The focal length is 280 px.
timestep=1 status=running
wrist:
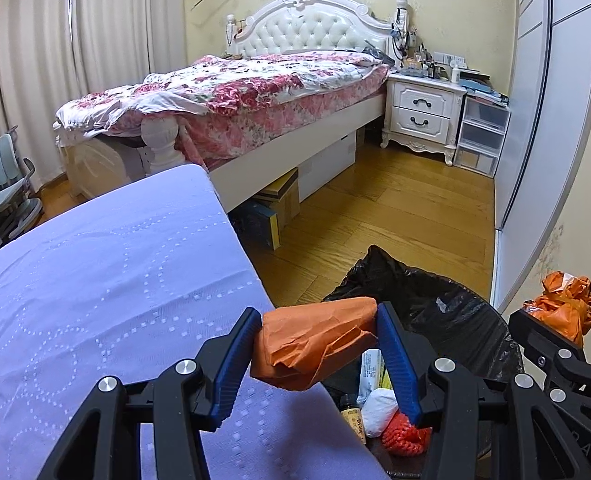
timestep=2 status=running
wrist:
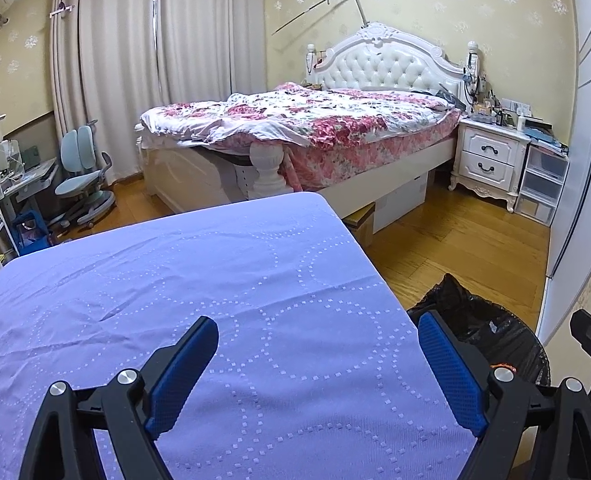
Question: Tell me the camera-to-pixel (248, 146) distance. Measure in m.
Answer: Approximately 0.737 m.

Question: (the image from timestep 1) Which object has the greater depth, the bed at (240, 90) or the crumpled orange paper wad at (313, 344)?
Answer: The bed.

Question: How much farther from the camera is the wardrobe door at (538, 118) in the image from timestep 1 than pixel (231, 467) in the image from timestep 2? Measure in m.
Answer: 0.587 m.

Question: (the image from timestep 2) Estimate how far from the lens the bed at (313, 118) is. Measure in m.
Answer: Approximately 0.926 m.

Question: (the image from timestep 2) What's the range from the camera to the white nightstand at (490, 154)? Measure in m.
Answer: Approximately 1.495 m.

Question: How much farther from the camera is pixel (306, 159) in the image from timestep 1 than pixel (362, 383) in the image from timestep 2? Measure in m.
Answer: 0.996 m.

